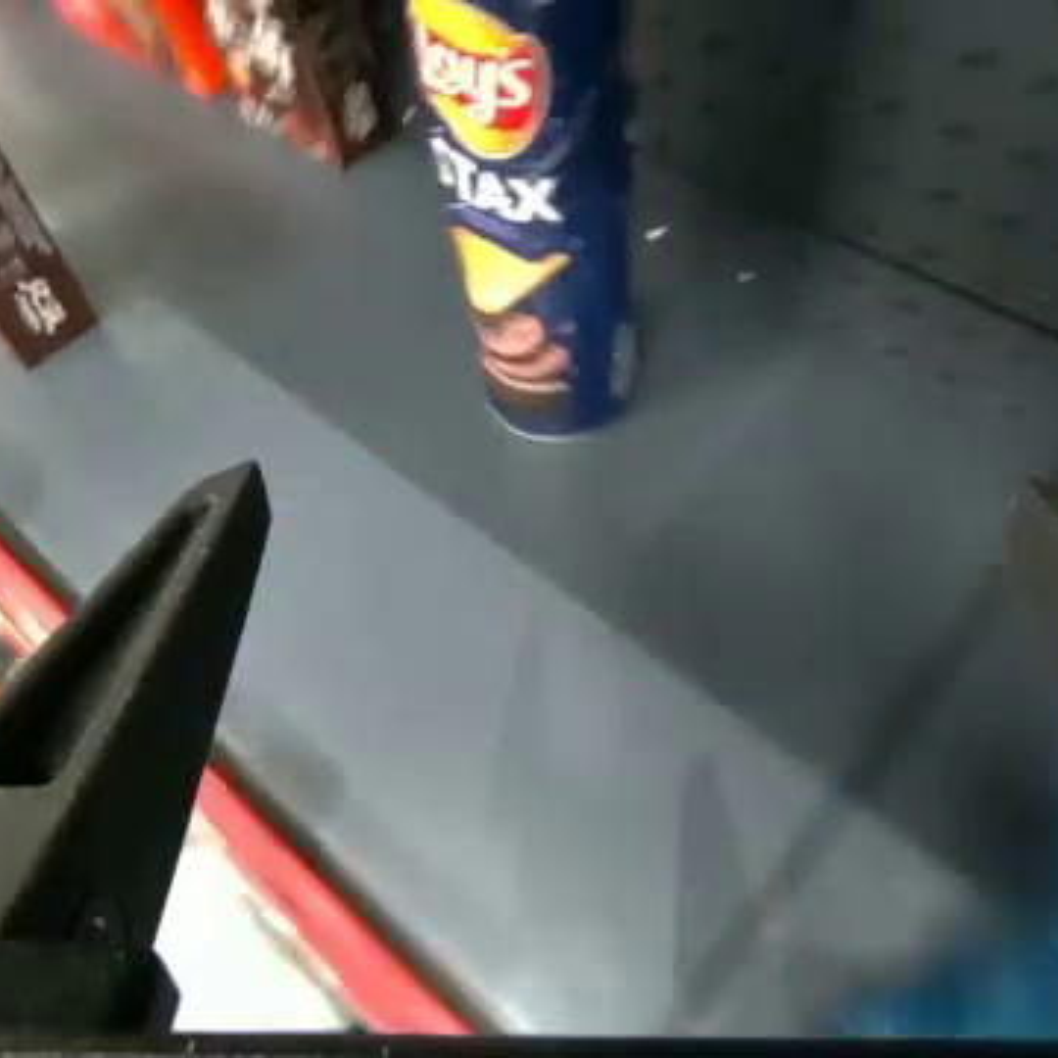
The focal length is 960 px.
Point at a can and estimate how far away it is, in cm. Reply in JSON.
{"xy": [515, 57], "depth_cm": 26.1}
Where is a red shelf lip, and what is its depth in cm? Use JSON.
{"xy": [386, 988], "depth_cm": 30.5}
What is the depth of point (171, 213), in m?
0.504
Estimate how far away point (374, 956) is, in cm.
30.2
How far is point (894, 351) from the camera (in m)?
0.403
